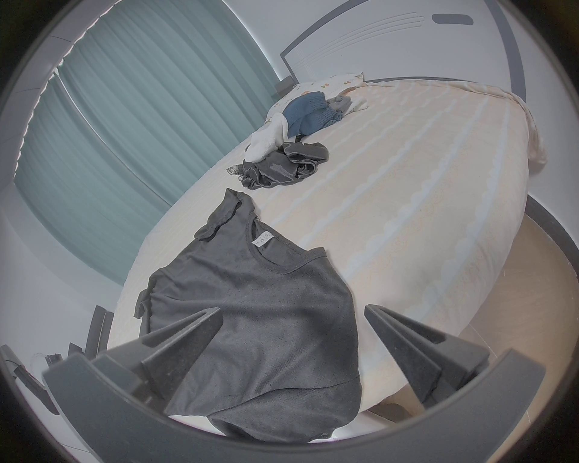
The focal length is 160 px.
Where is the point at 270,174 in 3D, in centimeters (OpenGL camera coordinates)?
(-4.3, 12.8, -33.7)

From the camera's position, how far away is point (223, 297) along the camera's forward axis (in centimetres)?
21.5

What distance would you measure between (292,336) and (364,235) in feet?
0.437

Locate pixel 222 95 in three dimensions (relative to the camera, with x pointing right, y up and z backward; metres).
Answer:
(-0.613, 1.255, -1.083)

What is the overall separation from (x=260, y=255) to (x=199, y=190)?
2.553 feet

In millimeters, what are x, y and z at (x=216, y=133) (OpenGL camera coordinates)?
(-700, 942, -1258)

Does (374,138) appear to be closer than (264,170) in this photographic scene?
Yes

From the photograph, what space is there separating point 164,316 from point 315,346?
351 mm

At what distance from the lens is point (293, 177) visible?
0.301 meters

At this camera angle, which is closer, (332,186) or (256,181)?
(332,186)

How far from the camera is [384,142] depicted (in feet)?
0.818

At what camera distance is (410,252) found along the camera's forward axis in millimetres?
131

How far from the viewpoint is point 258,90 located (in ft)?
3.901

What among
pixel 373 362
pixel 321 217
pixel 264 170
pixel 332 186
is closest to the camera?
pixel 373 362

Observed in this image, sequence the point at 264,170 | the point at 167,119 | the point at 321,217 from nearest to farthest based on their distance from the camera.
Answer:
1. the point at 321,217
2. the point at 264,170
3. the point at 167,119

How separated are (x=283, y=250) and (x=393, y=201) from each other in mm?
161

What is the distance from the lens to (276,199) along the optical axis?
313 mm

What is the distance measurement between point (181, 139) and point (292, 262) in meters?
1.651

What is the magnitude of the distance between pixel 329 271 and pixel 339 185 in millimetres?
149

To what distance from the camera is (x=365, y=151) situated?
262 millimetres

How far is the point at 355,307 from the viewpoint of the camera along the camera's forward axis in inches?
5.16

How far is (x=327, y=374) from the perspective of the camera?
10.1cm

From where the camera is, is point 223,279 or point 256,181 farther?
point 256,181
